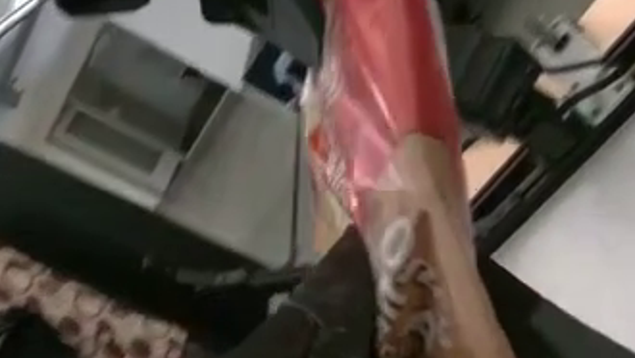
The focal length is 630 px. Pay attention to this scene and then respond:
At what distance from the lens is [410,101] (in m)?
0.09

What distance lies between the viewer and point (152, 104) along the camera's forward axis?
489.9 centimetres

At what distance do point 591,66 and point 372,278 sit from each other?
1.901 ft

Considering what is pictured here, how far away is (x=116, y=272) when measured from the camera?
638 millimetres

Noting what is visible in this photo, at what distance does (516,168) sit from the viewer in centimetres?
63.5

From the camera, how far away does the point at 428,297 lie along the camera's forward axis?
0.07m

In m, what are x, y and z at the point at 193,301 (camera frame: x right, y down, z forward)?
(-0.129, 0.127, 0.662)

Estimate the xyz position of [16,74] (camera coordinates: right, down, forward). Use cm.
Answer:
(-228.5, -79.8, 470.4)

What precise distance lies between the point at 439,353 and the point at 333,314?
0.49 inches

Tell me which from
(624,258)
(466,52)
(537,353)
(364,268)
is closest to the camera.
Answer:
(537,353)

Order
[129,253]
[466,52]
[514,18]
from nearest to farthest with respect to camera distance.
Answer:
[466,52] → [129,253] → [514,18]

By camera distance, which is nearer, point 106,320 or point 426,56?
point 426,56

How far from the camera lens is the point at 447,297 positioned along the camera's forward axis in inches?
2.78

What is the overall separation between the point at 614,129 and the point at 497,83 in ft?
0.39

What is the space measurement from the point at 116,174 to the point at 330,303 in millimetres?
5222

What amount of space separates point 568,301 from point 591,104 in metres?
0.18

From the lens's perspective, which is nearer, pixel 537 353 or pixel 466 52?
pixel 537 353

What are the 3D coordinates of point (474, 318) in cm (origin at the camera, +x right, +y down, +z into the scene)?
(1.7, 1.5, 6.8)

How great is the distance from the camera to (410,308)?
0.07 m

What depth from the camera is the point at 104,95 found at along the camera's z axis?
4828 mm

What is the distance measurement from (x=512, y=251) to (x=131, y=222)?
2854 mm

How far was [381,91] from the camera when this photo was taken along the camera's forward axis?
3.61 inches

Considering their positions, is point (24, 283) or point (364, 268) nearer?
point (364, 268)
